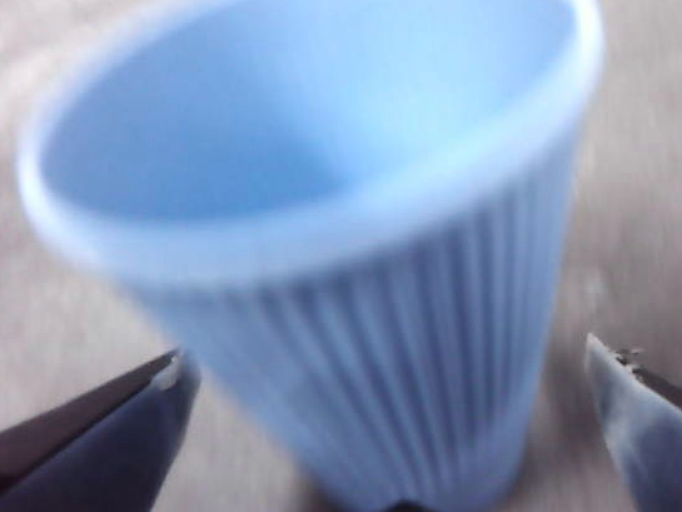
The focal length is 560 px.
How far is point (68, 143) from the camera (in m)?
0.08
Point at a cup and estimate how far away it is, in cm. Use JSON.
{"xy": [314, 164], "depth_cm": 13.4}
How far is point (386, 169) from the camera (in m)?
0.14
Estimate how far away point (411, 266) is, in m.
0.06
